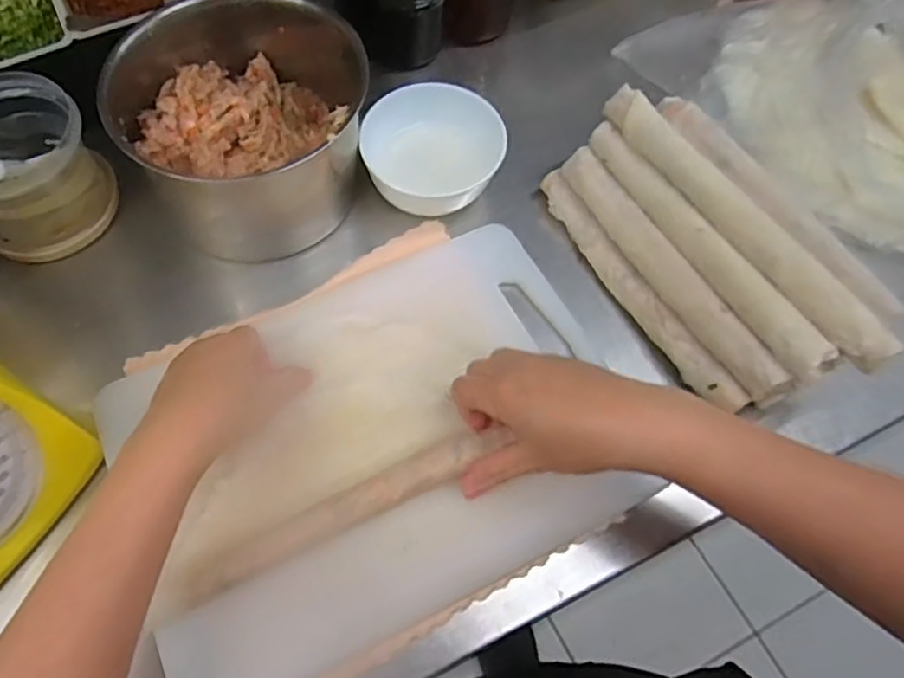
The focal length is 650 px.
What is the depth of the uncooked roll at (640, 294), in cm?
45.3
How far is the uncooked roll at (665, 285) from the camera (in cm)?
43.9
